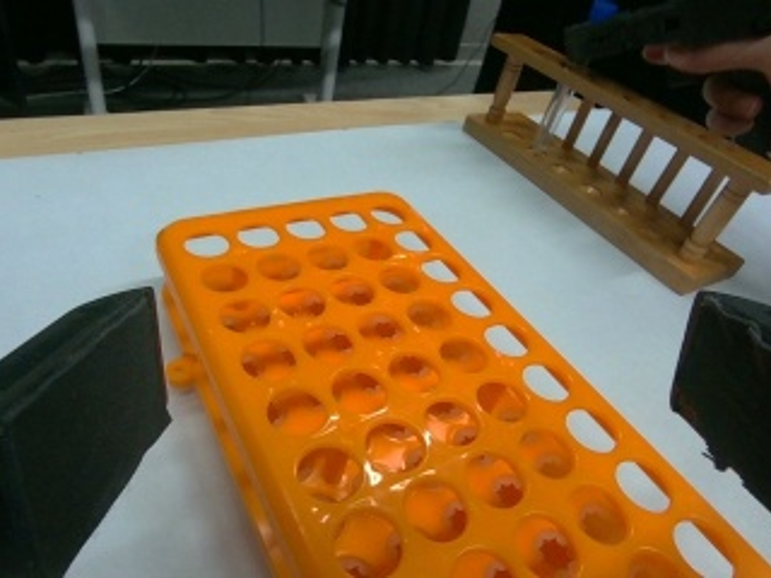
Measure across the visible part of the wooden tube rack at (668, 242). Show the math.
Real span ≈ 9.0 cm
Edge pixels: (586, 223), (648, 101)
Apparent span = √((648 - 586)² + (223 - 101)²) = 137 px
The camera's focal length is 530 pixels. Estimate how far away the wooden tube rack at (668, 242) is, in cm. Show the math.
Depth = focal length × real span / apparent span = 530 × 9.0 / 137 = 34.8 cm
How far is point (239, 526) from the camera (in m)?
0.180
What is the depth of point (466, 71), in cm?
267.8
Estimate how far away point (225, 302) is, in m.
0.191
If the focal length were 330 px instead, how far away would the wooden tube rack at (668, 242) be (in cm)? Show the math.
Depth = focal length × real span / apparent span = 330 × 9.0 / 137 = 21.7 cm
